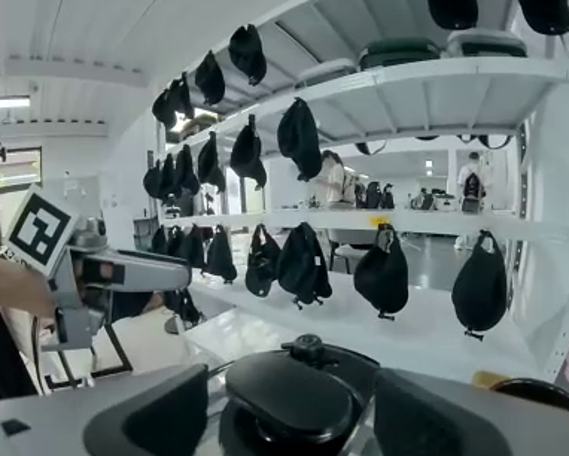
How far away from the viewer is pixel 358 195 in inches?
128.14

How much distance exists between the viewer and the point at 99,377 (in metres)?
1.10

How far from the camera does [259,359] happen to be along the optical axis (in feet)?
0.54

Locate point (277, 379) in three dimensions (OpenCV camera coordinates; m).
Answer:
(-0.005, 0.109, 0.141)

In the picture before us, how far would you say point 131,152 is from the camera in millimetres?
3999

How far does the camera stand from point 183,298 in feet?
4.29

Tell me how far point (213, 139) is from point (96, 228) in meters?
0.84

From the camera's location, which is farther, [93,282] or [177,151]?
[177,151]

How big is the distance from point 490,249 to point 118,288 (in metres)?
0.69

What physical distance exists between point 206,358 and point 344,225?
1.48 m

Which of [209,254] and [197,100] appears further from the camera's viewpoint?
[197,100]

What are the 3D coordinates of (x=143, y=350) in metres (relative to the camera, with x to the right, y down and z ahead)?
(-1.180, 0.979, 1.513)

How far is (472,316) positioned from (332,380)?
539 millimetres

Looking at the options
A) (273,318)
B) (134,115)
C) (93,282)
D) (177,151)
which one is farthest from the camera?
(134,115)

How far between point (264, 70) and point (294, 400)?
97.9 cm

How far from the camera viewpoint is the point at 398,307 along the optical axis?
597mm

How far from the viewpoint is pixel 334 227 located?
2.281 feet

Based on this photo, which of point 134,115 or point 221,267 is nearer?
point 221,267

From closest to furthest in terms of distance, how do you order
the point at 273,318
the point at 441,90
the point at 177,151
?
the point at 441,90, the point at 273,318, the point at 177,151

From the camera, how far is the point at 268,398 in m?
0.12

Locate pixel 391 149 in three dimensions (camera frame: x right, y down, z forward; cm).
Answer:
(271.8, -207.9, 544.7)

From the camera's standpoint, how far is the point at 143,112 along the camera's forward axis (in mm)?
3030

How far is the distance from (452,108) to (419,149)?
209.42 inches
